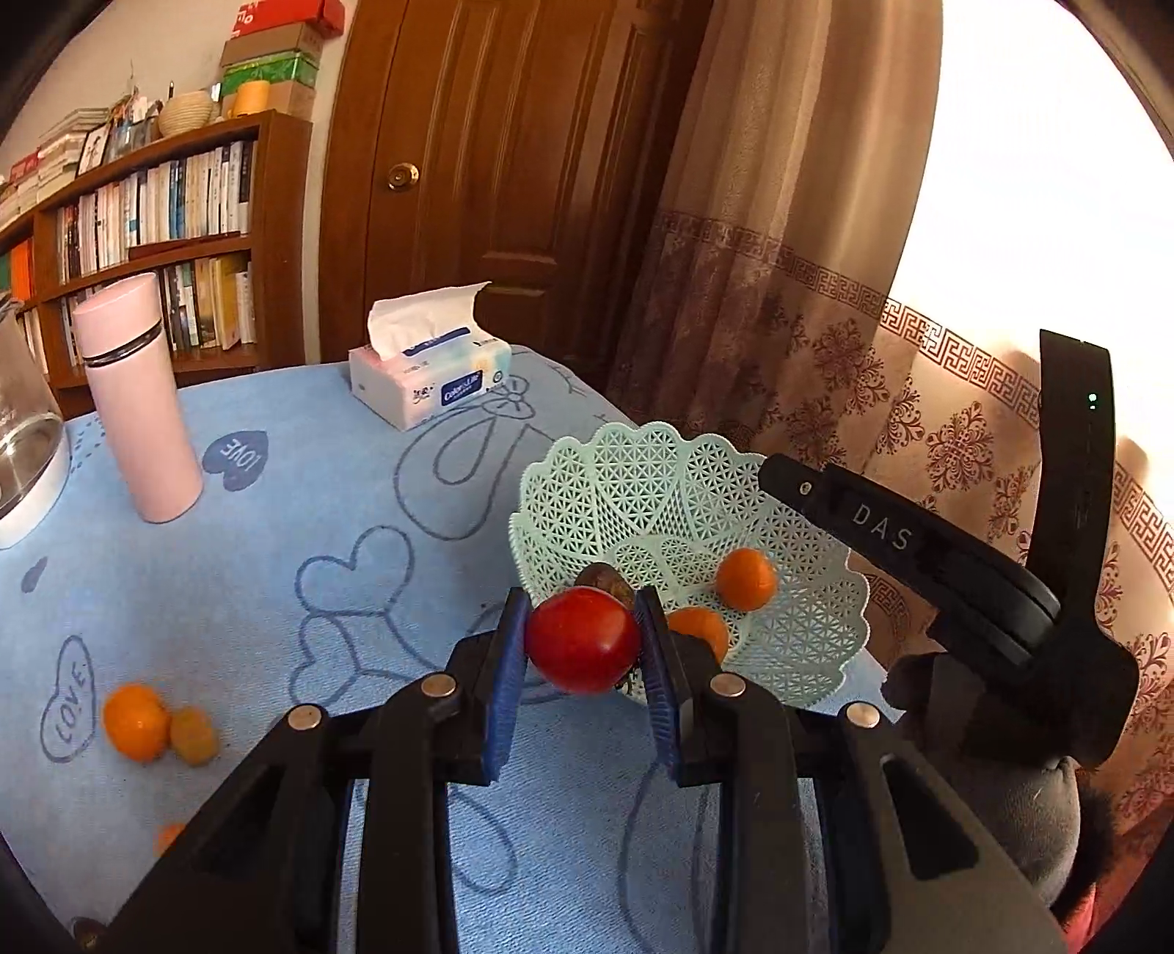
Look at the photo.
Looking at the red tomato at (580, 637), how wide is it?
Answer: about 27mm
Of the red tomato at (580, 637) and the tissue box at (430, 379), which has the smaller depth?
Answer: the red tomato
